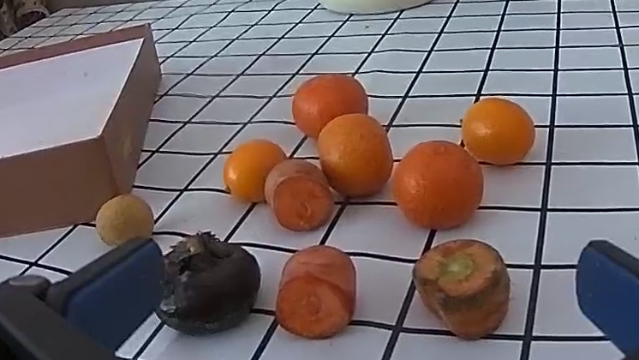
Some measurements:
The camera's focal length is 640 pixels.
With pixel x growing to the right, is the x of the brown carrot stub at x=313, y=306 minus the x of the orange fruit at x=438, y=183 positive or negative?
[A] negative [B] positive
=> A
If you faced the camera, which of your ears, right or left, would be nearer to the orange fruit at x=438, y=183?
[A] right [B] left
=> B
